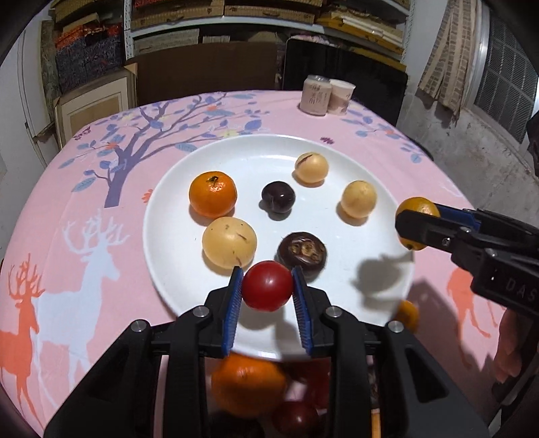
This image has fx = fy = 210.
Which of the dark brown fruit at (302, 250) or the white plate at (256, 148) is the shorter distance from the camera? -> Between the dark brown fruit at (302, 250) and the white plate at (256, 148), the one more in the foreground is the dark brown fruit.
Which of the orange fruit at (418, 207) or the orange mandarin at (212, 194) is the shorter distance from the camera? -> Between the orange fruit at (418, 207) and the orange mandarin at (212, 194), the one more in the foreground is the orange fruit.
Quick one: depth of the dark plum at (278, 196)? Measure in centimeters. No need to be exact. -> The camera's distance to the dark plum at (278, 196) comes out to 20 cm.
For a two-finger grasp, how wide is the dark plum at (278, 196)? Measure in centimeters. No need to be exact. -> A grasp on the dark plum at (278, 196) requires a jaw opening of about 3 cm.
